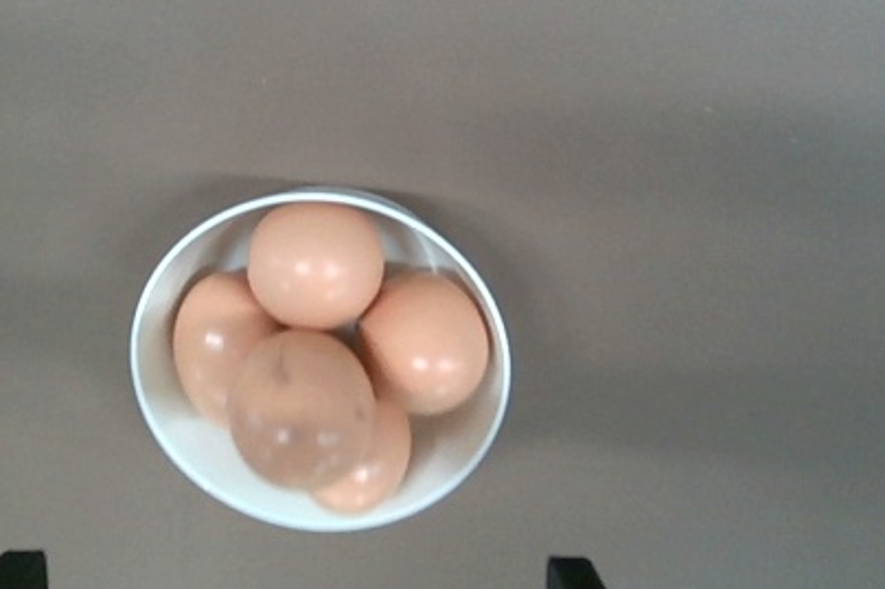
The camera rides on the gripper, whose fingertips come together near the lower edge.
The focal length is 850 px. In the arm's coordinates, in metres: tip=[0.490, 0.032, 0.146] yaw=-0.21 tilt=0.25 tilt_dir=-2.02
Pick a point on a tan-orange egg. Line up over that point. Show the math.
Tan-orange egg: pixel (426, 344)
Spot straight below the gripper: (337, 367)
Error right in the picture ≈ 0.025 m
Error up in the picture ≈ 0.000 m
Picture right, in the arm's axes = (cos(yaw), sin(yaw)) = (cos(-0.21), sin(-0.21)) = (0.978, -0.208)
Picture up, in the arm's axes = (-sin(yaw), cos(yaw)) = (0.208, 0.978)
Move = error right × picture right + error up × picture up = 0.025 × (0.978, -0.208) + 0.000 × (0.208, 0.978) = (0.024, -0.005) m
Goal = tip + move = (0.490, 0.032) + (0.024, -0.005) = (0.514, 0.027) m
Length of the move = √(0.024² + (-0.005)²) = 0.025 m
Lined up before moving (within 0.02 m)? 0.025 ≥ 0.02, so no
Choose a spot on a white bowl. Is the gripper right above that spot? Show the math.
White bowl: pixel (450, 443)
Spot straight below the gripper: (337, 367)
Error right in the picture ≈ 0.034 m
Error up in the picture ≈ -0.042 m
Picture right, in the arm's axes = (cos(yaw), sin(yaw)) = (cos(-0.21), sin(-0.21)) = (0.978, -0.208)
Picture up, in the arm's axes = (-sin(yaw), cos(yaw)) = (0.208, 0.978)
Move = error right × picture right + error up × picture up = 0.034 × (0.978, -0.208) + (-0.042) × (0.208, 0.978) = (0.025, -0.048) m
Goal = tip + move = (0.490, 0.032) + (0.025, -0.048) = (0.515, -0.016) m
Length of the move = √(0.025² + (-0.048)²) = 0.054 m
Lined up (within 0.02 m)? 0.054 ≥ 0.02, so no
